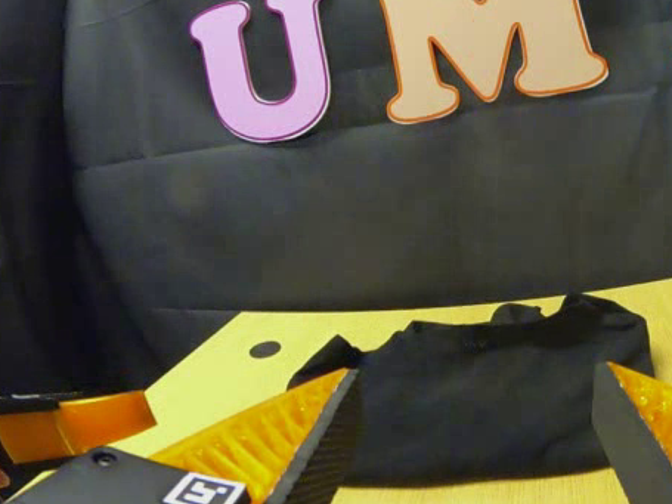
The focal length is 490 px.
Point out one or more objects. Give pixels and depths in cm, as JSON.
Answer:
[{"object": "garment", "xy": [482, 390], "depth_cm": 46.2}]

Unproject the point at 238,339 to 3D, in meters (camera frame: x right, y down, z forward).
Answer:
(-0.165, 0.162, 0.785)

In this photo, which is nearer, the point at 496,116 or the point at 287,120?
the point at 496,116

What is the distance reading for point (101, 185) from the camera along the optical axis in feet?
3.27

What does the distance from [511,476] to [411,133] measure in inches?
22.41

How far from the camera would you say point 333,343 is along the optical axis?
65.1 centimetres

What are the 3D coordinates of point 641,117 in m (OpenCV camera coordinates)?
(0.437, -0.219, 0.579)

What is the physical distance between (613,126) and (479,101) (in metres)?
0.21

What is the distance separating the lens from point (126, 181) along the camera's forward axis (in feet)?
3.17

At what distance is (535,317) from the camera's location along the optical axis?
56.5cm

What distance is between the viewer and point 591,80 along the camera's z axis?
59.3 centimetres

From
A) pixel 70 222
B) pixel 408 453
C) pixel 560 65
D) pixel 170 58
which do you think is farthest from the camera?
pixel 70 222

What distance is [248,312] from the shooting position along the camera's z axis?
2.971 ft

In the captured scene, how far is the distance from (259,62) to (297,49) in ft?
0.26

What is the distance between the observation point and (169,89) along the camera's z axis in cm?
86.2

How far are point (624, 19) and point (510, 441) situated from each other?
2.135 ft

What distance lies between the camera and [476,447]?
36.4 centimetres

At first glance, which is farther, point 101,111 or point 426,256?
point 101,111
